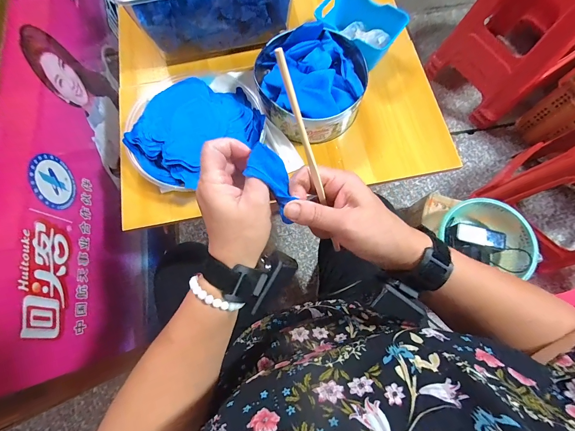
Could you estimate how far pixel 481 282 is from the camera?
0.904 feet

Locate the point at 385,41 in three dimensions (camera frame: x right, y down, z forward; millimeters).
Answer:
(186, -328, 523)

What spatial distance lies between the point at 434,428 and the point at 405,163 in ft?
1.34

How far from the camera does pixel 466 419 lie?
17.5cm

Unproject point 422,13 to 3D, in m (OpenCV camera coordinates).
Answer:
(0.562, -0.841, 1.153)

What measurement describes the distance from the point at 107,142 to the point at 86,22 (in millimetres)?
265

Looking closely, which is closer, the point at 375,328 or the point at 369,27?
the point at 375,328

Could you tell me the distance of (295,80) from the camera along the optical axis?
0.46m

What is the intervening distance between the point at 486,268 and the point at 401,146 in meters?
0.29

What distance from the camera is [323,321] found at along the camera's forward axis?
343mm

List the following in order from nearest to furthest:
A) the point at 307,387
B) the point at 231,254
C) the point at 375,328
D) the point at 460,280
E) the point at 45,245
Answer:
the point at 307,387, the point at 231,254, the point at 460,280, the point at 375,328, the point at 45,245

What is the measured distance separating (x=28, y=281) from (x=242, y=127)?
0.39m

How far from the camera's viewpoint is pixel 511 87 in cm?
90.4

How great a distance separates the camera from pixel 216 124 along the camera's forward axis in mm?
472

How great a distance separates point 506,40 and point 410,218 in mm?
886

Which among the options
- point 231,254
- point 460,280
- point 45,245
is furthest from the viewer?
point 45,245

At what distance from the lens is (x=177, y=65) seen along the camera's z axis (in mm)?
549

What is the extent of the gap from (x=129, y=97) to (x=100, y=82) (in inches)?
6.42

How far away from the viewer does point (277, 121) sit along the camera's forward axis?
47.6 centimetres

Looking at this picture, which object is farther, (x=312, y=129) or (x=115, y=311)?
(x=115, y=311)

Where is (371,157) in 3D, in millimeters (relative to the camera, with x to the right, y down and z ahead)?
(151, -104, 496)

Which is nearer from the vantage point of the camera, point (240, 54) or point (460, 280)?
point (460, 280)

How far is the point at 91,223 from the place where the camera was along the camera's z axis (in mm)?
518
